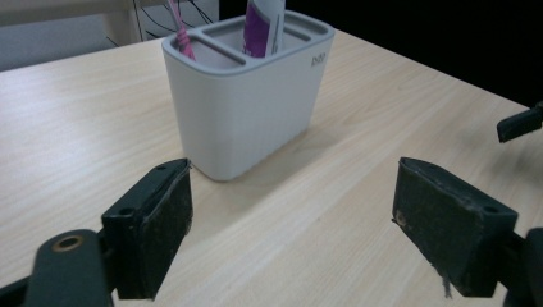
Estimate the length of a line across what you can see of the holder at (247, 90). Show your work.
Physical span ≈ 14.0 cm
Edges: (177, 114), (323, 71)
Apparent span = √((323 - 177)² + (114 - 71)²) = 152 px
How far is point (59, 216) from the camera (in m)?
0.215
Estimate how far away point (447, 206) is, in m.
0.073
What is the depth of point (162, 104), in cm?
33.4
